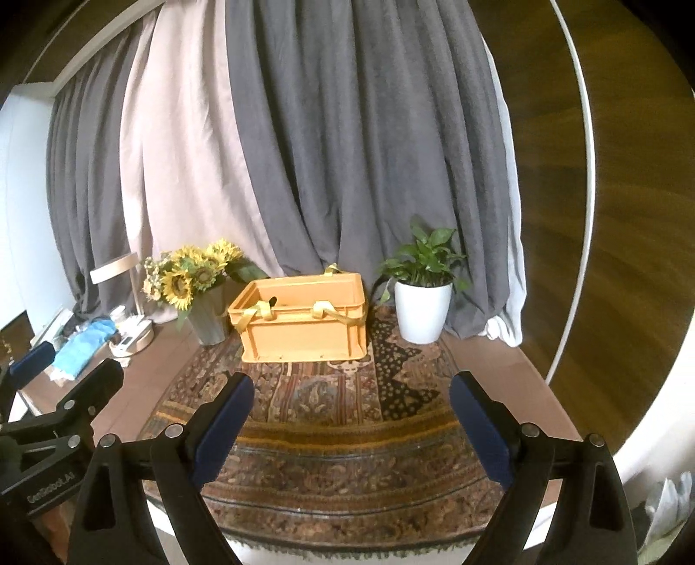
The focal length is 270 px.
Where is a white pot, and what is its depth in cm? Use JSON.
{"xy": [422, 299], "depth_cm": 57.7}
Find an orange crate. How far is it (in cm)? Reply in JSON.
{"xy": [304, 328], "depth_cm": 56.3}
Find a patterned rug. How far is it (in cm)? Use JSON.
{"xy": [339, 434], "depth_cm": 41.1}
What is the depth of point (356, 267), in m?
0.713
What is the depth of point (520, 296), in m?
0.562
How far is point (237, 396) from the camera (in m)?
0.092
